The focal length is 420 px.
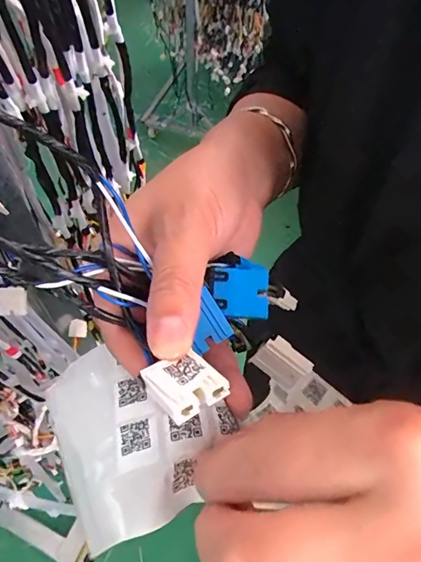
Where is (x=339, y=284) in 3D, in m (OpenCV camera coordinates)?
(0.091, 0.002, 0.301)

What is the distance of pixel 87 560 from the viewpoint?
3.703ft

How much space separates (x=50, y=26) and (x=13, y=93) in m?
0.07

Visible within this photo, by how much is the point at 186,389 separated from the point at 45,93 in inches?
13.59

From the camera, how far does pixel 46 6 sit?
1.109 ft

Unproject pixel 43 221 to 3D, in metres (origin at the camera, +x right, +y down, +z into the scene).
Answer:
(-0.230, -0.082, 0.570)

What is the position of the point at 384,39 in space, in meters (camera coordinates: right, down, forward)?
(0.118, -0.164, 0.280)

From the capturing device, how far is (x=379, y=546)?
104 millimetres

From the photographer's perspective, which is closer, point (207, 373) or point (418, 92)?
point (207, 373)

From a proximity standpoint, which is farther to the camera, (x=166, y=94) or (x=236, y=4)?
(x=166, y=94)

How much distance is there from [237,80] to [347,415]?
1.82 m

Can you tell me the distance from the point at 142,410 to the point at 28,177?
1.313 feet

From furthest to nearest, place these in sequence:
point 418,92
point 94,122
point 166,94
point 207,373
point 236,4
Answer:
1. point 166,94
2. point 236,4
3. point 94,122
4. point 418,92
5. point 207,373

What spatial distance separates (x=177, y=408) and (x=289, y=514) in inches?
1.83

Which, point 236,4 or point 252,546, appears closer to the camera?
point 252,546

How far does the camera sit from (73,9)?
369 mm

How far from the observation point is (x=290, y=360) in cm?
21.1

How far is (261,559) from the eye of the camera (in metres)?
0.11

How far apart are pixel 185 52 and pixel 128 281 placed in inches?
75.18

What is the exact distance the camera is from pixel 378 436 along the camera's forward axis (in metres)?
0.11

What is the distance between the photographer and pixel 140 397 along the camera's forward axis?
0.608 ft

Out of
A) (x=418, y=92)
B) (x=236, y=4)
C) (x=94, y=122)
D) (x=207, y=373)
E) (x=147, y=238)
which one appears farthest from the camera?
(x=236, y=4)

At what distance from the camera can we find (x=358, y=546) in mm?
105
